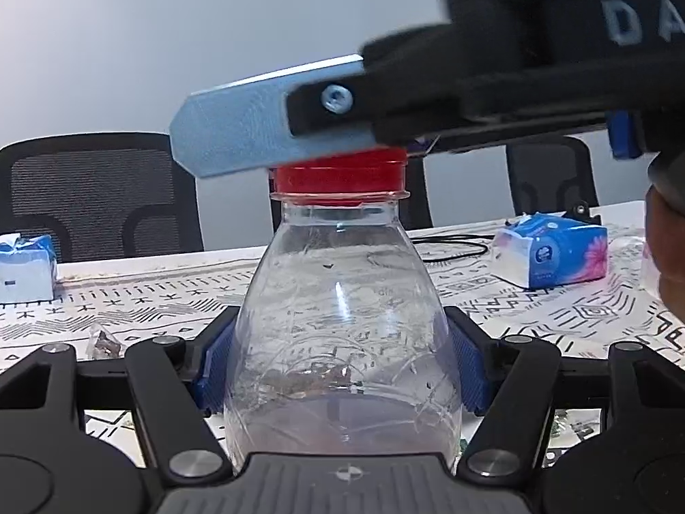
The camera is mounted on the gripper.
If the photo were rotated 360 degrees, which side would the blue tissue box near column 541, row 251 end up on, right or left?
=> Right
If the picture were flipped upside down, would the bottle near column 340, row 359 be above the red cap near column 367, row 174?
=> Yes
